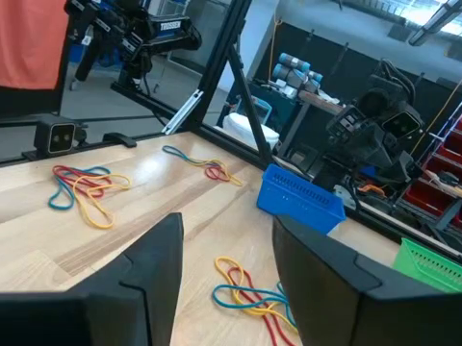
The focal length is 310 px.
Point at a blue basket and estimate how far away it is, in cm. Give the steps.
Location: (292, 197)
Endpoints: (262, 184), (341, 221)
Span in the image = √((341 - 262)² + (221 - 184)²) = 87 px
Physical span ≈ 13.9 cm
Distance from the camera = focal length × physical span / span in the image = 310 × 13.9 / 87 = 49.5 cm
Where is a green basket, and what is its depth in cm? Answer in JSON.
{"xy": [412, 255], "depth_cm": 48.3}
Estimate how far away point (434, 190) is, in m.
3.215
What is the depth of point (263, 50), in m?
3.937
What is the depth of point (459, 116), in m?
3.102
